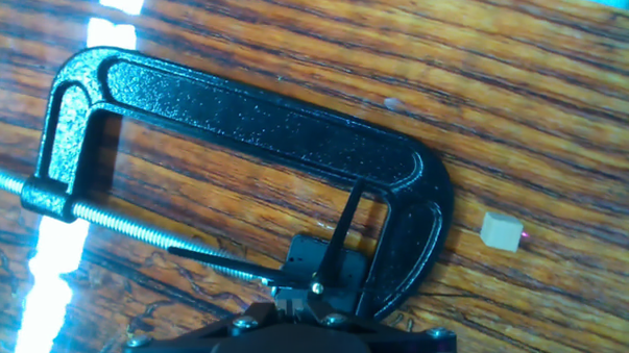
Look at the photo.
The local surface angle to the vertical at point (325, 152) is 87 deg.
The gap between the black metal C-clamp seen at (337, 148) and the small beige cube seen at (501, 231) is 2.1 centimetres.
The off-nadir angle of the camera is 12 deg.
